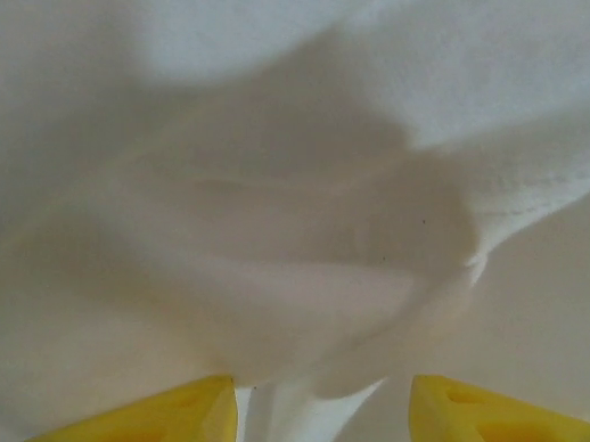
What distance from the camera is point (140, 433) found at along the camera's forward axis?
0.073 metres

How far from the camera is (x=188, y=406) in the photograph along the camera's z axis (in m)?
0.078

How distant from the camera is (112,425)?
7.2 cm

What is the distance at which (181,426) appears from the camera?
0.071 metres

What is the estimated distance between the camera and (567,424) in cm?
6.7
